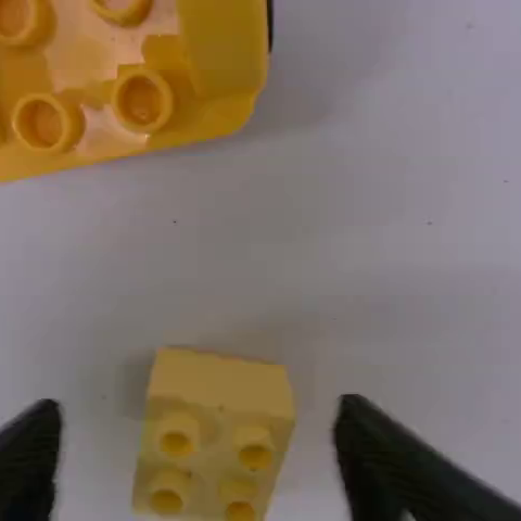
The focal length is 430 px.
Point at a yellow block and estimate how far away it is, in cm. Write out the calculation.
Pixel: (217, 381)
Opposite edges: (142, 428), (288, 449)
Size in the image = √((288 - 142)² + (449 - 428)²) = 148 px
Physical size ≈ 3.1 cm
Depth = focal length · physical size / size in the image = 430 · 3.1 / 148 = 9.0 cm
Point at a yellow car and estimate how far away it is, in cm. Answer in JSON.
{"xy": [105, 137], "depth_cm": 6.8}
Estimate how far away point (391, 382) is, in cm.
10.9
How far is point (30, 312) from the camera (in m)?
0.104
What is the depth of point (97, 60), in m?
0.063
